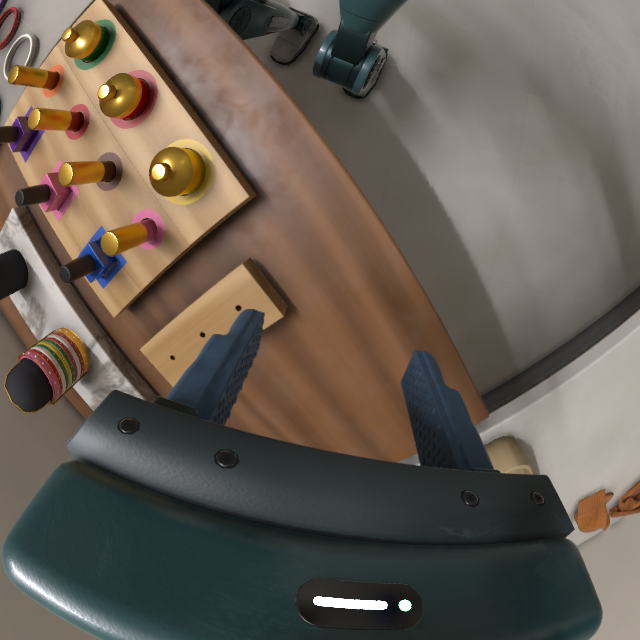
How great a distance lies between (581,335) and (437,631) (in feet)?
5.06

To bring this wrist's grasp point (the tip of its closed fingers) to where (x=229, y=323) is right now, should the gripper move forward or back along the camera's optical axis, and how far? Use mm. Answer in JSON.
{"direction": "forward", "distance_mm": 148}

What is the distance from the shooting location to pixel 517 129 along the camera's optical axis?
0.84 meters

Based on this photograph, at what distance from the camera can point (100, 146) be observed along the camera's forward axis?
23.3cm

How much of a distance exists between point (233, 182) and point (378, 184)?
83.2 cm

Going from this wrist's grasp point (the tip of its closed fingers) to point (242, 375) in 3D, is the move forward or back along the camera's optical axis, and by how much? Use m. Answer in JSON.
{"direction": "back", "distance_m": 0.032}

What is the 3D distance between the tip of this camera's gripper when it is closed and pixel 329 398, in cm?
22.0

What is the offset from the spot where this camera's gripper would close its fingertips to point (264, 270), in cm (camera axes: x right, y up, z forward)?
(-6.0, 6.0, 15.2)

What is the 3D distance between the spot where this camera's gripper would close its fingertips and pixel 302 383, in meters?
0.21

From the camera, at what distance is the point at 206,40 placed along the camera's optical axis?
0.21 metres

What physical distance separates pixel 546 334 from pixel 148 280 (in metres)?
1.40

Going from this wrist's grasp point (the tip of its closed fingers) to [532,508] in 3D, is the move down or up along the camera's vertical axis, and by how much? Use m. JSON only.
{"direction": "down", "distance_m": 0.029}

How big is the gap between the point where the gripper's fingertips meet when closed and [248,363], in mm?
43

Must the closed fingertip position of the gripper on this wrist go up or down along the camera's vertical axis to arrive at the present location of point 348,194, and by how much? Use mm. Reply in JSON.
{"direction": "up", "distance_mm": 123}

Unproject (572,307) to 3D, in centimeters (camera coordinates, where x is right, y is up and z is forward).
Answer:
(104.2, 5.2, 107.9)

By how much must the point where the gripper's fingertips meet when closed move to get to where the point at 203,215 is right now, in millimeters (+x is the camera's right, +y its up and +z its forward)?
(-107, 103, 107)

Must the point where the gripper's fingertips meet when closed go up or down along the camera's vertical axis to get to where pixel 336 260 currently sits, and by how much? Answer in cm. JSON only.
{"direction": "up", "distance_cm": 6.8}

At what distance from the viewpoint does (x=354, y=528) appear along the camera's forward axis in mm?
48

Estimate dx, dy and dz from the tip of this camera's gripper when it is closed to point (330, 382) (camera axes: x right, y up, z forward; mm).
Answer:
(4, -54, 199)

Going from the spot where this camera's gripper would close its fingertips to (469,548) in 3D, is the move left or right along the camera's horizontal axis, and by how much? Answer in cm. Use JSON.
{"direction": "right", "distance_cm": 2.0}
